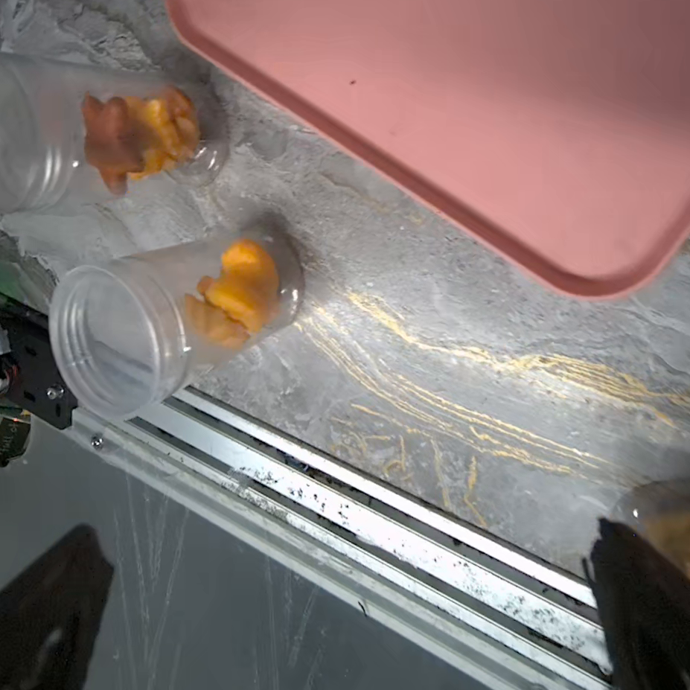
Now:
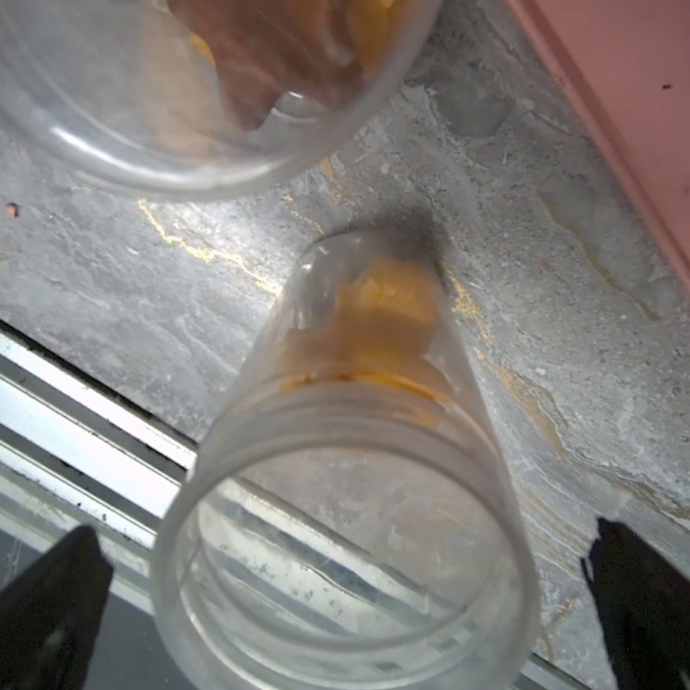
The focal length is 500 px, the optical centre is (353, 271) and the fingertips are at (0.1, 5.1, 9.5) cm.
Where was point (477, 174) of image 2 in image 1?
[286, 177]
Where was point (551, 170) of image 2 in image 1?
[321, 157]
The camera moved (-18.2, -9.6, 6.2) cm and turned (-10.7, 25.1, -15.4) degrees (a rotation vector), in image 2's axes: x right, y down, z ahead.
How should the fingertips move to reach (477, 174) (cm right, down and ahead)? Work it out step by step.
Match in image 1: (286, 177)
Lens distortion: small
Corrected for the turn = (286, 177) rotated by (10.7, -25.1, 15.4) degrees = (72, -3)
Disparity in x = 72 − 477 = -405 px
Pixels from centre = 72 − 353 = -281 px
Depth = (focal length × move right − pixels from centre × move ahead) ÷ disparity = (500 × (-18.2) − (-281) × 6.2) ÷ (-405) = (-9100 − (-1742.2)) ÷ (-405) = -7357.8 ÷ (-405) = 18.2 cm
Right of the camera ≈ 4.5 cm
Down from the camera ≈ -3.3 cm
Offset = (right, down, depth) − fingertips = (4.5, -3.3, 18.2) − (0.1, 5.1, 9.5) = (4.4, -8.4, 8.7) cm
Between the fingers? no
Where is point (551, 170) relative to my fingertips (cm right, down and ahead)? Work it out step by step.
Match in image 1: (321, 157)
Lens distortion: small
Corrected for the turn = (321, 157) rotated by (10.7, -25.1, 15.4) degrees = (125, -8)
Disparity in x = 125 − 551 = -426 px
Pixels from centre = 125 − 353 = -228 px
Depth = (focal length × move right − pixels from centre × move ahead) ÷ disparity = (500 × (-18.2) − (-228) × 6.2) ÷ (-426) = (-9100 − (-1413.6)) ÷ (-426) = -7686.4 ÷ (-426) = 18.0 cm
Right of the camera ≈ 7.2 cm
Down from the camera ≈ -3.4 cm
Offset = (right, down, depth) − fingertips = (7.2, -3.4, 18.0) − (0.1, 5.1, 9.5) = (7.1, -8.5, 8.5) cm
Between the fingers? no
